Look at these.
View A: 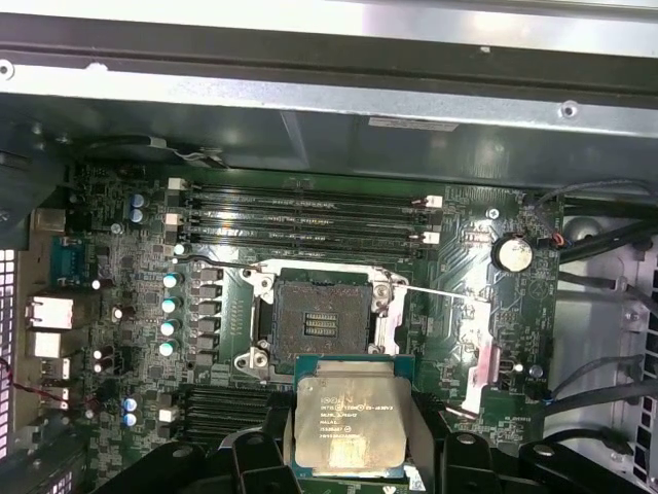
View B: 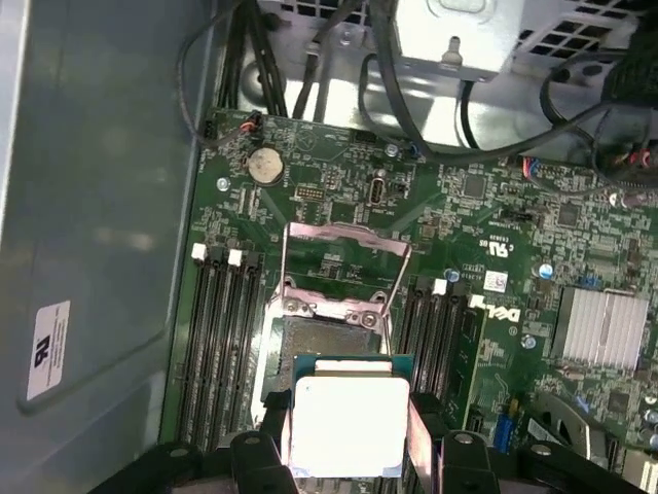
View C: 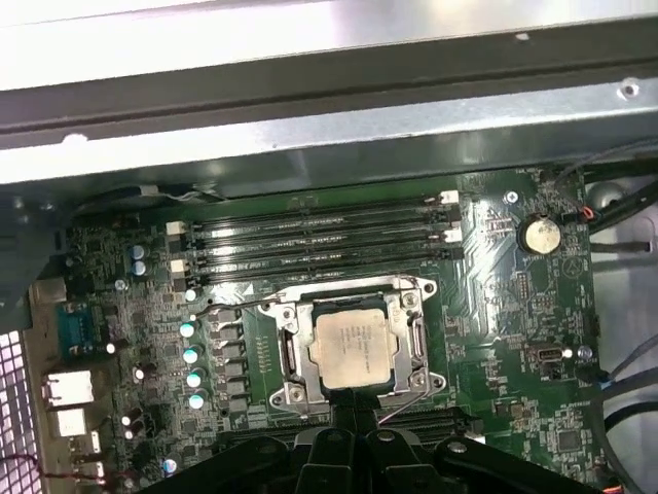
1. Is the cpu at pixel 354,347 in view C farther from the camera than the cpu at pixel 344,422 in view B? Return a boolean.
true
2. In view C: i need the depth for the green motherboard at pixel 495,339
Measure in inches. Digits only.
9.5
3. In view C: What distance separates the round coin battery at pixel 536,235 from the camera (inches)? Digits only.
9.1
